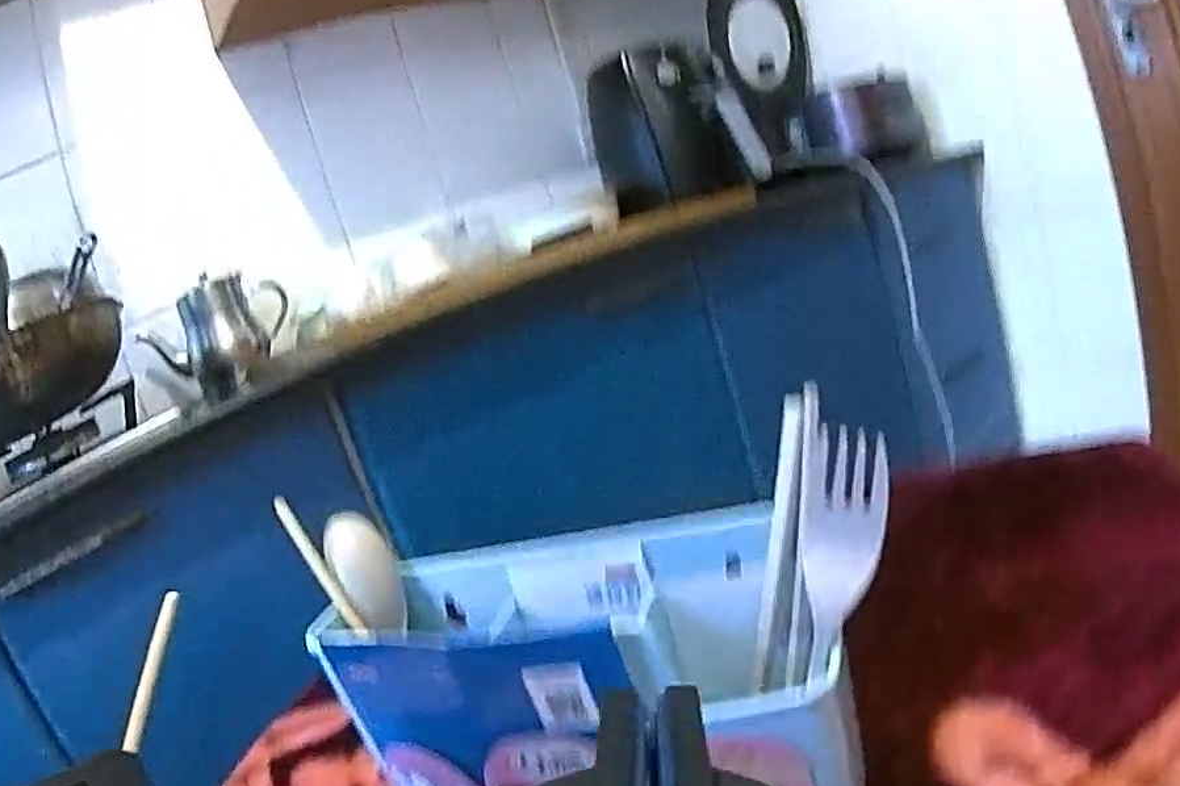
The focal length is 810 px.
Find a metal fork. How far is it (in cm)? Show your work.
Position in the image: (846, 509)
Edge pixels: (801, 549), (880, 553)
Size in the image = √((880 - 801)² + (553 - 549)²) = 79 px
Actual size ≈ 2.5 cm
Distance = focal length × actual size / size in the image = 810 × 2.5 / 79 = 25.6 cm
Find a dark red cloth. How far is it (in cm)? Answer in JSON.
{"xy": [1109, 728], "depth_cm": 27.0}
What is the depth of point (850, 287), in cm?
113.7
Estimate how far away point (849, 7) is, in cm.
134.6
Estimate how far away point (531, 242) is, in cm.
108.9
